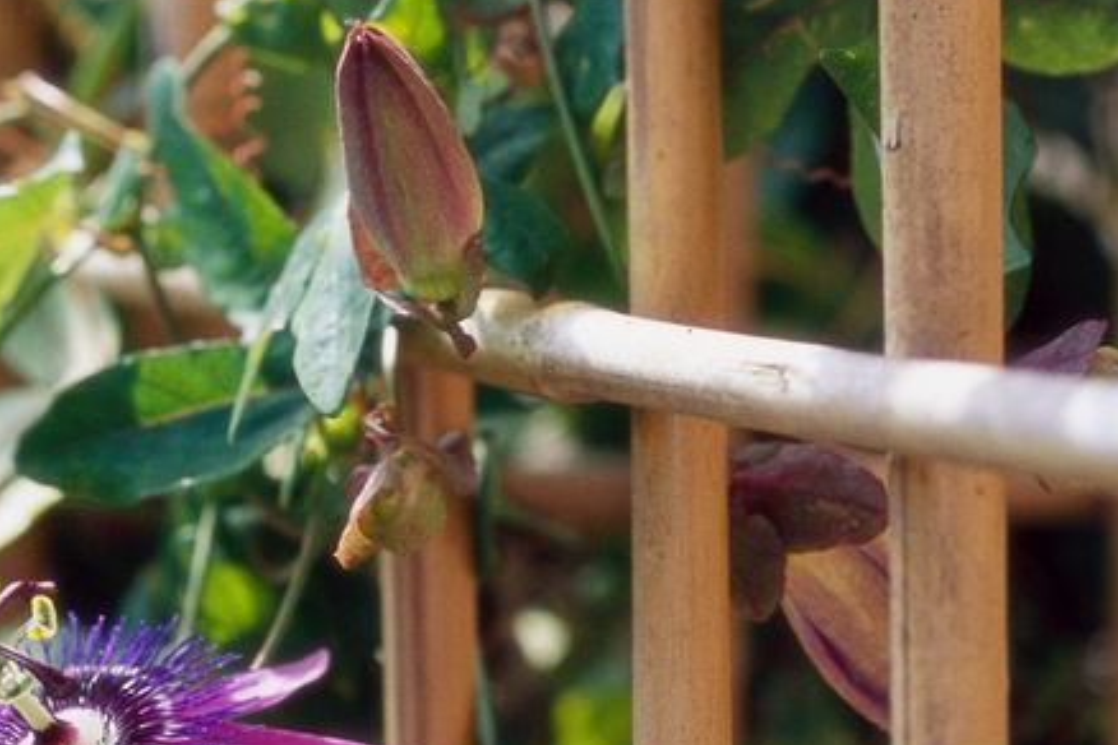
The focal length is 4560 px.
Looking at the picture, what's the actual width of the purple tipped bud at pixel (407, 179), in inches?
0.7 in.
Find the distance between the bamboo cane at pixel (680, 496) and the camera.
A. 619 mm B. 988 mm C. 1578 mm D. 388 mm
A.
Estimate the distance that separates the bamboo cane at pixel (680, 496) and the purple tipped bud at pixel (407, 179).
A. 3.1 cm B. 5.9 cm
B.
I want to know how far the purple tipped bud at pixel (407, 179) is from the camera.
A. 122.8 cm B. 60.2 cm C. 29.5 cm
B.
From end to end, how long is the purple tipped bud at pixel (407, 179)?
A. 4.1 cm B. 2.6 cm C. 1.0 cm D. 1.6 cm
A.
